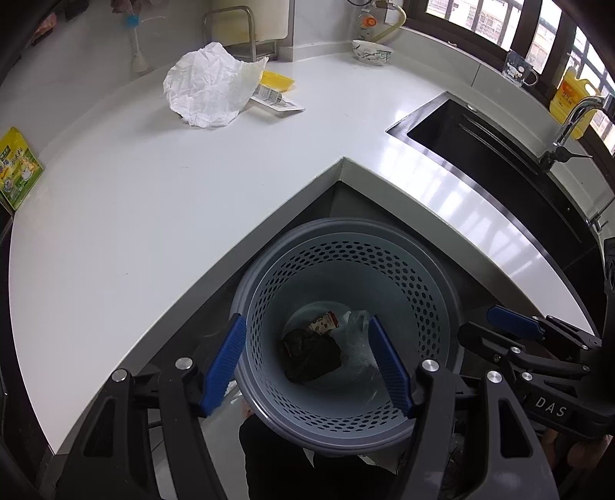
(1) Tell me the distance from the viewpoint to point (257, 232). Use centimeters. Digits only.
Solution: 19.7
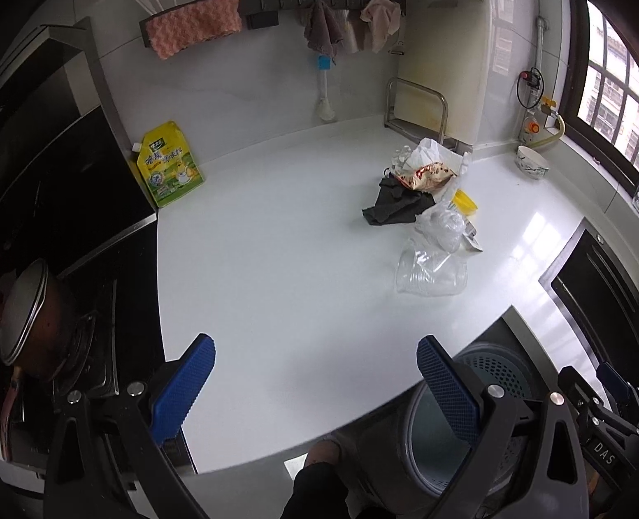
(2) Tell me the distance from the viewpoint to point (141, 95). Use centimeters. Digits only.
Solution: 34.2
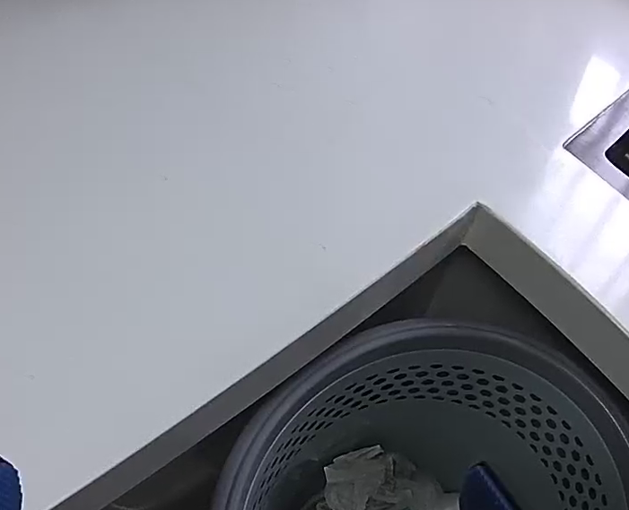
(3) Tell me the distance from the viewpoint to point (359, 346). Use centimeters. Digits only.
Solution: 30.5
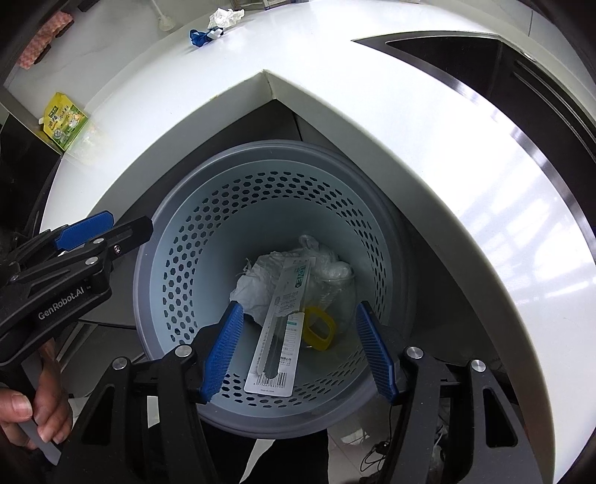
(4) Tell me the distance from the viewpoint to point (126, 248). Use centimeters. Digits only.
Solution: 11.0
